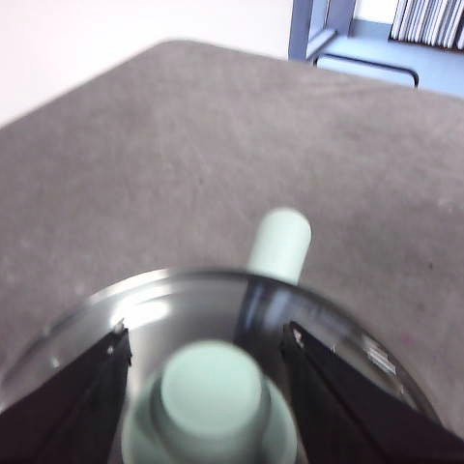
sensor-to-small mint-green knob @ 212,389 distance	11 centimetres
